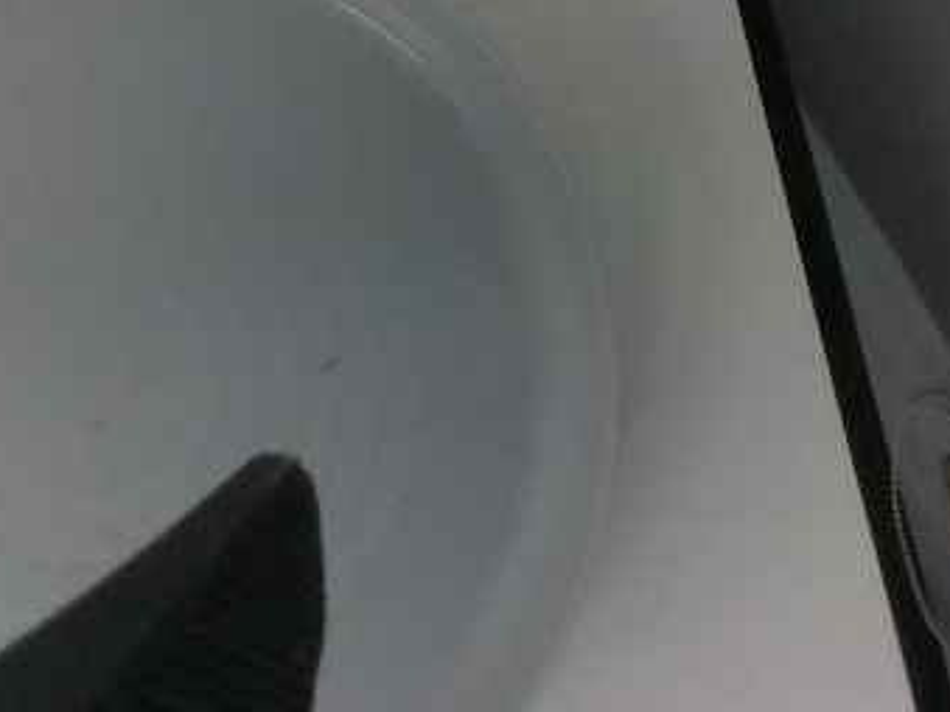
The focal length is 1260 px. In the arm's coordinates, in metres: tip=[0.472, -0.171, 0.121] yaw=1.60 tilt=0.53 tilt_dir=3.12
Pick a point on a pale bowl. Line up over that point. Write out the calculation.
Pale bowl: pixel (60, 264)
Spot straight below the gripper: (606, 500)
Offset right in the picture ≈ -0.098 m
Offset up in the picture ≈ 0.041 m
Picture right, in the arm's axes = (cos(yaw), sin(yaw)) = (cos(1.60), sin(1.60)) = (-0.029, 1.000)
Picture up, in the arm's axes = (-sin(yaw), cos(yaw)) = (-1.000, -0.029)
Move = offset right · picture right + offset up · picture up = -0.098 · (-0.029, 1.000) + 0.041 · (-1.000, -0.029) = (-0.038, -0.099) m
Target = tip + move = (0.472, -0.171) + (-0.038, -0.099) = (0.434, -0.270) m
Length of the move = √((-0.038)² + (-0.099)²) = 0.106 m
Lined up before the move (within 0.02 m)? 0.106 ≥ 0.02, so no
